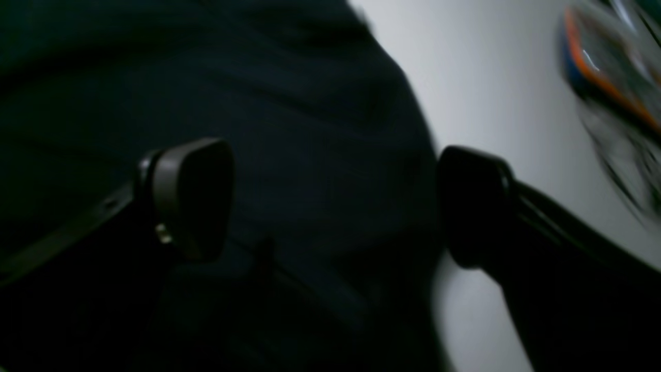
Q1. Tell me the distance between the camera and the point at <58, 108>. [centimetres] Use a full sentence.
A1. The point at <58, 108> is at a depth of 19.1 cm.

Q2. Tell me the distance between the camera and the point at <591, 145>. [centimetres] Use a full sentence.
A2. The point at <591, 145> is at a depth of 31.7 cm.

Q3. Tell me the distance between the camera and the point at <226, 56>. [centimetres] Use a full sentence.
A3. The point at <226, 56> is at a depth of 23.3 cm.

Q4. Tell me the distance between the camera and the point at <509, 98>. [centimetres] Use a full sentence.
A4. The point at <509, 98> is at a depth of 31.8 cm.

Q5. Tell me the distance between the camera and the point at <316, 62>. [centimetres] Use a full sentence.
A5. The point at <316, 62> is at a depth of 25.3 cm.

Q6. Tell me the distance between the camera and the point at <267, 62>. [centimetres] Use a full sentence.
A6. The point at <267, 62> is at a depth of 24.1 cm.

